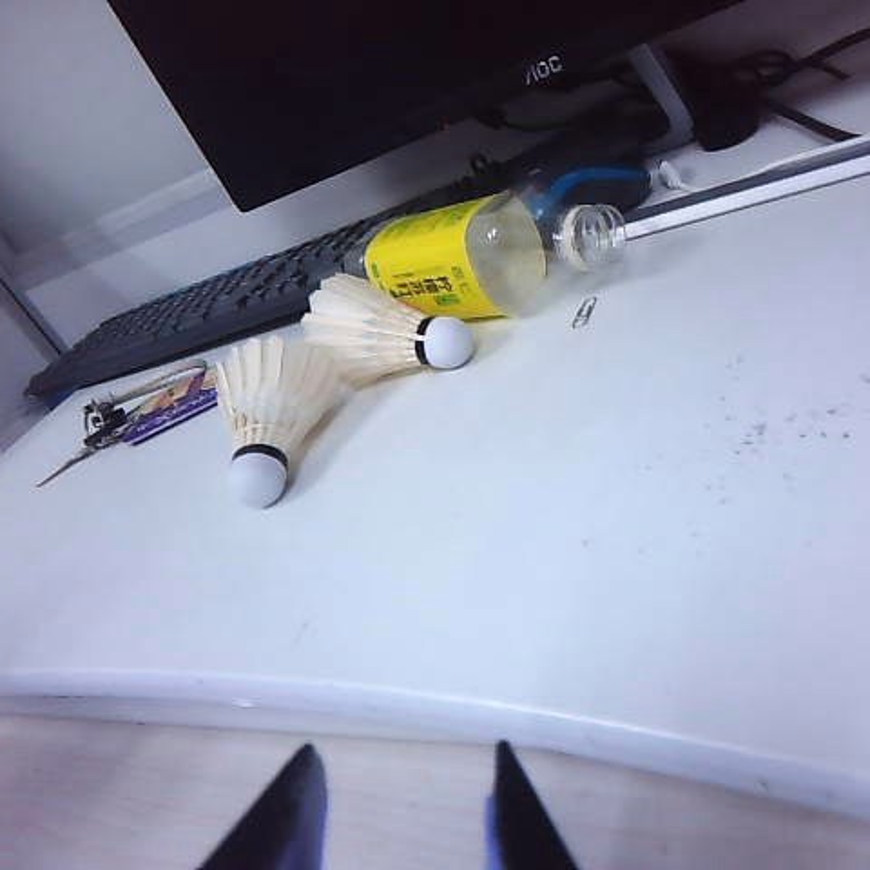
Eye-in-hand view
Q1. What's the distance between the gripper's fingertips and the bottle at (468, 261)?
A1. approximately 350 mm

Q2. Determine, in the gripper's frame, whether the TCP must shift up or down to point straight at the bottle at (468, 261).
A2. down

